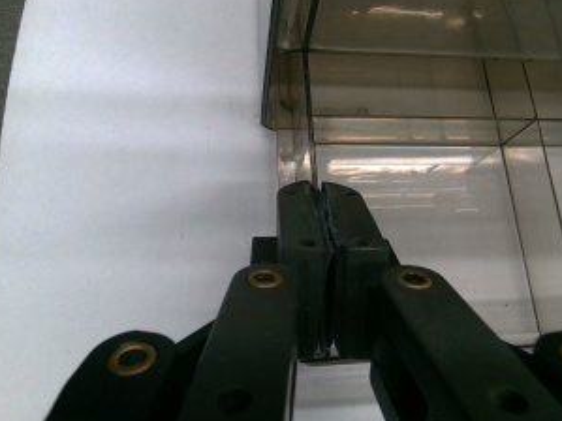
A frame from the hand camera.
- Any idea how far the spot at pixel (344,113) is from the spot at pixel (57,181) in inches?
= 3.7
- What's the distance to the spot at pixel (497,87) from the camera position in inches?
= 5.9
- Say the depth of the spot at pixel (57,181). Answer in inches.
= 4.9
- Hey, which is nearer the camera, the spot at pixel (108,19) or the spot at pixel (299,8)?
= spot at pixel (299,8)
